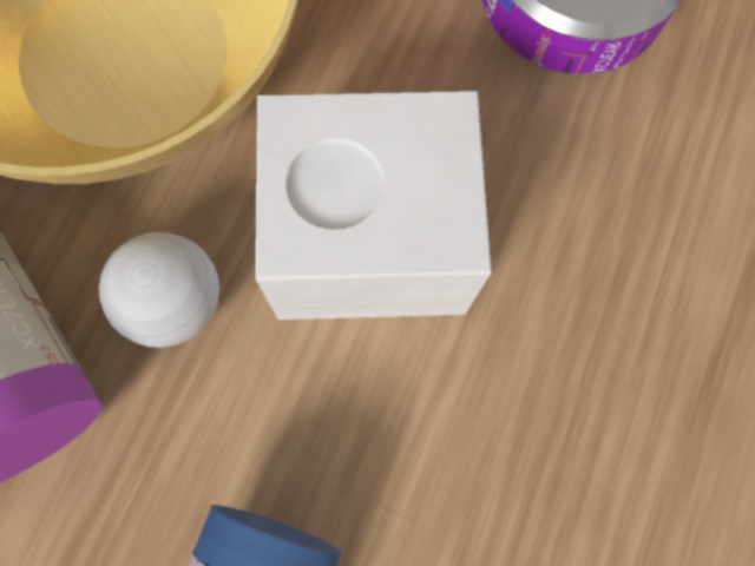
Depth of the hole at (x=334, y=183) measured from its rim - 4 millimeters
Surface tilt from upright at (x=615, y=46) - 0 deg
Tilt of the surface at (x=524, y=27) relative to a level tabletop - 90 deg
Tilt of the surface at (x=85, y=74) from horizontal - 0 deg
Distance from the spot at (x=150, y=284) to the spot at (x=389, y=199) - 88 millimeters
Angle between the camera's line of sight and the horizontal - 75 deg
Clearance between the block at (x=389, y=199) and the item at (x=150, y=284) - 20 millimeters
